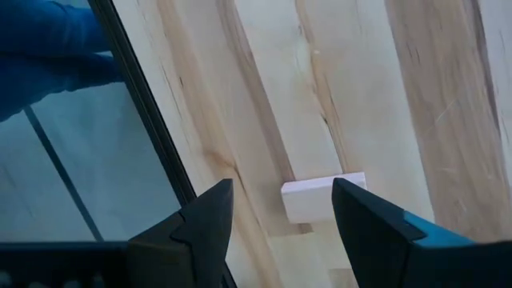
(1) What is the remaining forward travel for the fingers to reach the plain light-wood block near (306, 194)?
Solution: roughly 7.0 centimeters
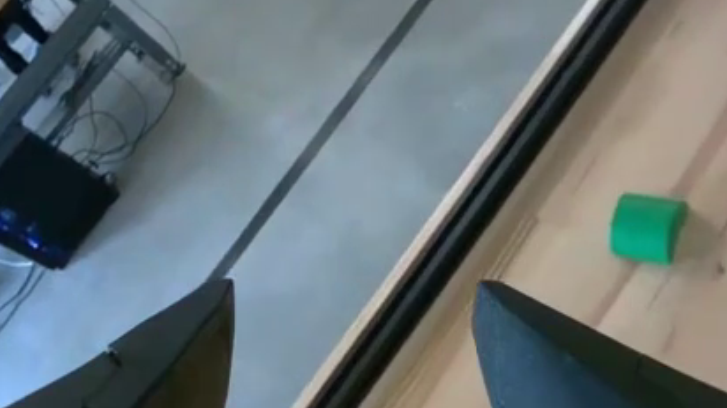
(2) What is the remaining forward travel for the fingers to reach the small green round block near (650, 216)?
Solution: roughly 19.5 centimeters
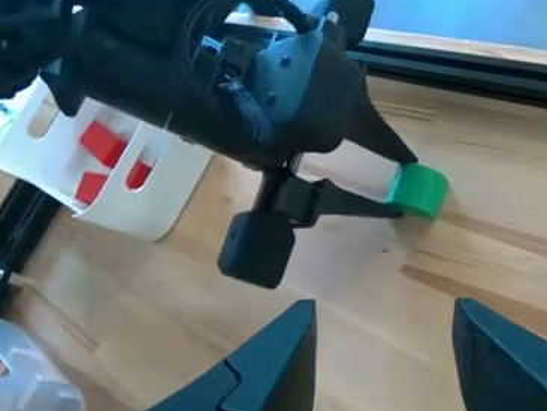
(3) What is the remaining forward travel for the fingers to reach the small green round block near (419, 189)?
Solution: roughly 21.9 centimeters
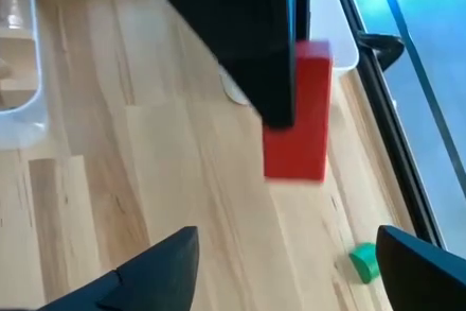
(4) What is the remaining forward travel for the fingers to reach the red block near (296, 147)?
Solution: roughly 5.2 centimeters
